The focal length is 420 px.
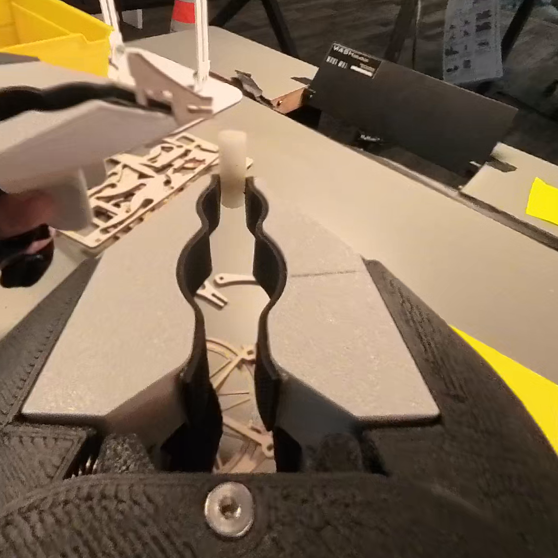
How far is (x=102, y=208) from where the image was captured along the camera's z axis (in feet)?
1.08

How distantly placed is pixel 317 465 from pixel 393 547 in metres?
0.01

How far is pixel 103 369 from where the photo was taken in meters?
0.07

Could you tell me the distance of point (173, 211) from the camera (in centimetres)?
10.9

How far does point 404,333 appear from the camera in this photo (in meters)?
0.08

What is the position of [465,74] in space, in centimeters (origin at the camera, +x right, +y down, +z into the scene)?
(93.2, -105.5, 210.7)

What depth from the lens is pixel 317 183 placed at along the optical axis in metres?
0.42

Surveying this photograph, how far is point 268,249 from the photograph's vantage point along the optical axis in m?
0.10

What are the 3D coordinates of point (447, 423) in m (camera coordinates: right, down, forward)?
(0.024, 0.020, 0.070)

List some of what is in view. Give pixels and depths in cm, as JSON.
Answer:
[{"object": "white stand", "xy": [202, 30], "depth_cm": 43.9}, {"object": "grey desk", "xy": [411, 247], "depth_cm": 37.7}, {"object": "pale round peg", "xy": [232, 158], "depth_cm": 13.7}, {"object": "punched-out wooden sheet", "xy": [145, 183], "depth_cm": 35.8}]

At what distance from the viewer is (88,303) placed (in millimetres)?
83

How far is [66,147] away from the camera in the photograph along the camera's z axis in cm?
13.0
